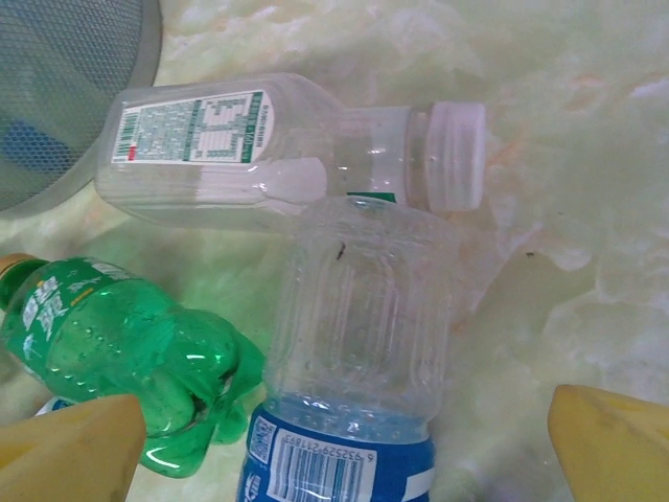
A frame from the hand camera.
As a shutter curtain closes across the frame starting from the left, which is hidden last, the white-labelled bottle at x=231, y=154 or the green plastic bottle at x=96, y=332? The white-labelled bottle
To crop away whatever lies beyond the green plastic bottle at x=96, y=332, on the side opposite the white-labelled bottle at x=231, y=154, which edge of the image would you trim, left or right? Left
